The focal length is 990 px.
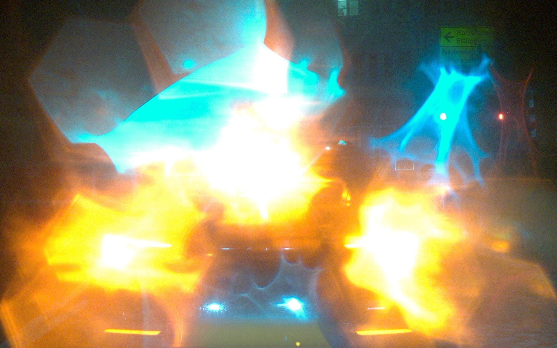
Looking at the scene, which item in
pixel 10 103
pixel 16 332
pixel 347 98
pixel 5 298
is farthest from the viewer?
pixel 10 103

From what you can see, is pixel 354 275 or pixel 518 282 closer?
pixel 354 275

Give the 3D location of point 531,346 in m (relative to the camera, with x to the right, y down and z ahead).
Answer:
(1.89, 1.30, 7.38)

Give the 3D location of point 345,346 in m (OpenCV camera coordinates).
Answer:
(0.32, 0.82, 4.69)

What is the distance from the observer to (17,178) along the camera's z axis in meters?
50.6

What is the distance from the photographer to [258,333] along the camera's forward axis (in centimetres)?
467

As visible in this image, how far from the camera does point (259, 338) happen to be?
4.64 m

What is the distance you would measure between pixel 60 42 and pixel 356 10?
2974 centimetres

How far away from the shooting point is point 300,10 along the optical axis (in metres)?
49.5

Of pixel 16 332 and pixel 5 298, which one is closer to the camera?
pixel 16 332

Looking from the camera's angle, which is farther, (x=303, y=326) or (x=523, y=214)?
(x=523, y=214)

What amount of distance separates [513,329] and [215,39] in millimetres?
43269

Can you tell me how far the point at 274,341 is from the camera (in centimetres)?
463

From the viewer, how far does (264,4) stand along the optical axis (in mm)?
49803

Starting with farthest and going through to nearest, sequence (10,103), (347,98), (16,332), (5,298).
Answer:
1. (10,103)
2. (347,98)
3. (5,298)
4. (16,332)

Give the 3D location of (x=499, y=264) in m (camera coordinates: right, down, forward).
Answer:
(2.87, 1.20, 12.80)

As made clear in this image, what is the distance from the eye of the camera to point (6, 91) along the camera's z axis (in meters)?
65.9

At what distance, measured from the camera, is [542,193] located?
12.8 m

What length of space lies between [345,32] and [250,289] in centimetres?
4506

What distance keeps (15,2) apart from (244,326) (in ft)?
221

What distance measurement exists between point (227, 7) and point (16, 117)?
39.7ft

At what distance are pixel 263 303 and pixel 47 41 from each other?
67.8 meters

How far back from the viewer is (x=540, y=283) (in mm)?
10986
